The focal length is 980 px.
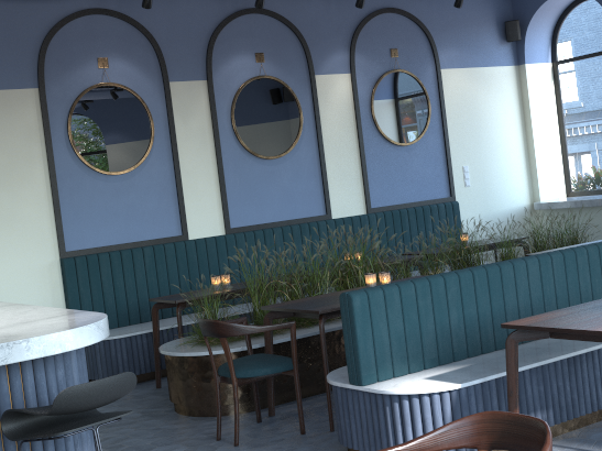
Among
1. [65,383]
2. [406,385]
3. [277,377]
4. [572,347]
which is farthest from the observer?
[277,377]

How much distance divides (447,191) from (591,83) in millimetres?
2270

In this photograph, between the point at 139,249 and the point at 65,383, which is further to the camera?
the point at 139,249

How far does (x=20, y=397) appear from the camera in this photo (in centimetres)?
380

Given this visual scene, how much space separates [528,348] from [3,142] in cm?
496

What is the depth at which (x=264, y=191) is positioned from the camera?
989cm

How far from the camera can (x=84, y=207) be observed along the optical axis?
8797mm

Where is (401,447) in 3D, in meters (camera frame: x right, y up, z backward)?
(0.30, -0.67, -2.99)

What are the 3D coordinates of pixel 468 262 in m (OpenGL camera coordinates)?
(1.47, -0.32, -8.67)

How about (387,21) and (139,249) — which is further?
(387,21)

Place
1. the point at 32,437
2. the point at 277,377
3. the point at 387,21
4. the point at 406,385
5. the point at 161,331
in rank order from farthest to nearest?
the point at 387,21, the point at 161,331, the point at 277,377, the point at 406,385, the point at 32,437

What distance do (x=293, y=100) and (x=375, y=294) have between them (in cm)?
518

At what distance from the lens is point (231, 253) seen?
9.56 m

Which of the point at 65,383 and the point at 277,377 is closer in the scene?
the point at 65,383

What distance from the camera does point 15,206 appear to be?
8444mm

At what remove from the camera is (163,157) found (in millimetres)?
9260

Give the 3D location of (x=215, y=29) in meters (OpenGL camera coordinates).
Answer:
(-0.85, 1.94, -9.63)

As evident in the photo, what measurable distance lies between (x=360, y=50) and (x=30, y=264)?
4.34 meters

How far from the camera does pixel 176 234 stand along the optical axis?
367 inches

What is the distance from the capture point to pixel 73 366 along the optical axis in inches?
160

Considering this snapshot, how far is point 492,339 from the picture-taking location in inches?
224

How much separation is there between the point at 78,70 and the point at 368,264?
10.4ft

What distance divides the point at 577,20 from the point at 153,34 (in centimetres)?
542
